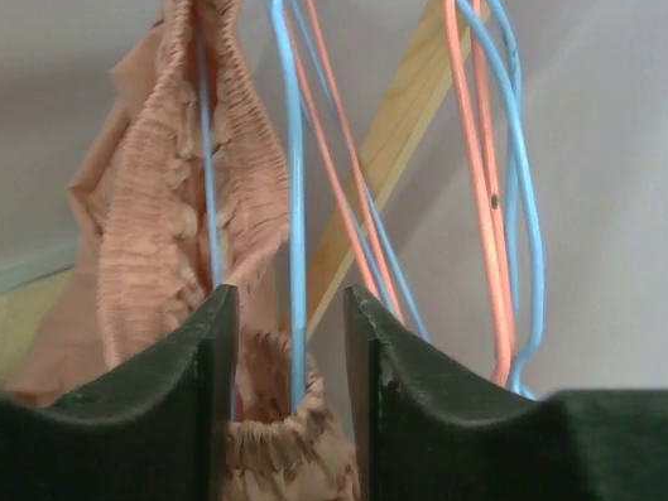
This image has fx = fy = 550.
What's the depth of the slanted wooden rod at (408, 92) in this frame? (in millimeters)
About 261 millimeters from the camera.
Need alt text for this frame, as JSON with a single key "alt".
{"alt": "Dark gripper fingers in front of ruffled pinkish fabric, with blue and coral loops and a slanted wooden bar against a grey background"}
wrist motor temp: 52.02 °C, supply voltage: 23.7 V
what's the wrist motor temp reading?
The wrist motor temperature reads 52.02 °C.
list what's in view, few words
pinkish ruffled fabric, blue and coral hanging loops, wooden bar, dark gripper fingers
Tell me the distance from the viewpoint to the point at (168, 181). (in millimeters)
Somewhere near 195 millimeters.
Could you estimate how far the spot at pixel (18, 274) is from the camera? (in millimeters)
Roughly 566 millimeters.
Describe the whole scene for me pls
A dusty-pink piece of fabric with ruffled edges hangs on the left, with blue strips running down in front of it. More blue and coral loops hang to the right, near a slanted light wooden bar against a plain grey background. Two dark gripper fingers reach in from the bottom.
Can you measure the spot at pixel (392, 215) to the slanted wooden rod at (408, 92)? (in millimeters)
Roughly 182 millimeters in a straight line.
